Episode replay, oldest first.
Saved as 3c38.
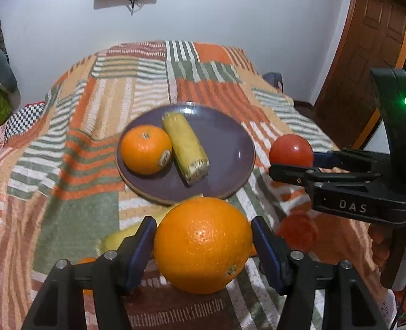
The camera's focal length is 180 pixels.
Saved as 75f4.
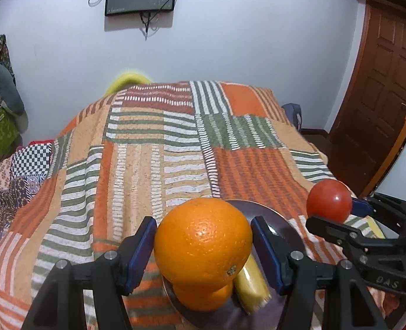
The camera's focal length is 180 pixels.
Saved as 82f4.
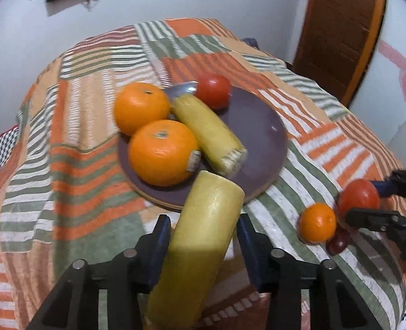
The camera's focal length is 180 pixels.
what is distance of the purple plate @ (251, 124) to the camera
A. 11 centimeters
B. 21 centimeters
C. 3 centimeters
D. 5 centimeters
B. 21 centimeters
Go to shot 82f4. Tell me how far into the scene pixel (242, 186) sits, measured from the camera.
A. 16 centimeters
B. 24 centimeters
A. 16 centimeters
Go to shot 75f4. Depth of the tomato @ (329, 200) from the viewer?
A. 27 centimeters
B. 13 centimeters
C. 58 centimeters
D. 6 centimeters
B. 13 centimeters
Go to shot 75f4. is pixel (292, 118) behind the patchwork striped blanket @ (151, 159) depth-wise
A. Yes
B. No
A. Yes
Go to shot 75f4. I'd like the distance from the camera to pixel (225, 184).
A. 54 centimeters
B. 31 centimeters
B. 31 centimeters
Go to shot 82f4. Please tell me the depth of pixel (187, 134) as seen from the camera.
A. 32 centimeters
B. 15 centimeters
B. 15 centimeters
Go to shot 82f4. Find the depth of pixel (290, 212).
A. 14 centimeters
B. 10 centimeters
A. 14 centimeters
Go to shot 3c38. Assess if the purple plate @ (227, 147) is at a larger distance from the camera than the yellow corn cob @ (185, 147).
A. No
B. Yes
B. Yes
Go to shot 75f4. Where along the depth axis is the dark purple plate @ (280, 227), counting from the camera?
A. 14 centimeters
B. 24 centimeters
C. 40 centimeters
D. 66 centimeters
B. 24 centimeters
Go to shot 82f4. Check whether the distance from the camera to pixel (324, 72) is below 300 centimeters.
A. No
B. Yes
B. Yes
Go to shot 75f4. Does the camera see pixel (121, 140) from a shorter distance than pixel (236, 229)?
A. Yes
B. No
B. No
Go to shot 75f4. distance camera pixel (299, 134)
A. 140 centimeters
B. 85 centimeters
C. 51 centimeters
C. 51 centimeters
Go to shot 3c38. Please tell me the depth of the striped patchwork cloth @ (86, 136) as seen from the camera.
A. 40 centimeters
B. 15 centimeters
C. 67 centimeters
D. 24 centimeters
D. 24 centimeters
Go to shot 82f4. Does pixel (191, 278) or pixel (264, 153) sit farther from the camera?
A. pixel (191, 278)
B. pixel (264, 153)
B. pixel (264, 153)
